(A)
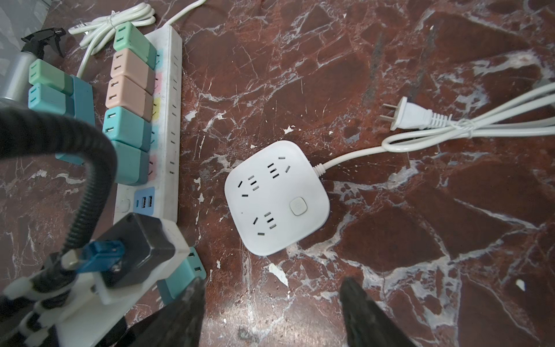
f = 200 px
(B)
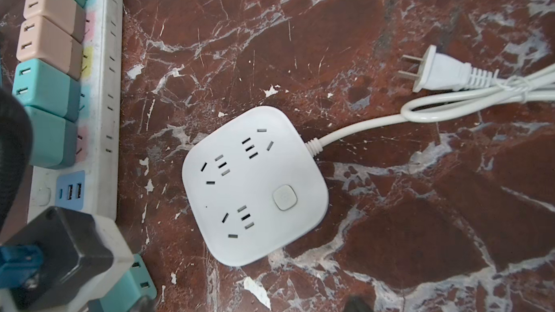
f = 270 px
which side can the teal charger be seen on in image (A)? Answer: Left.
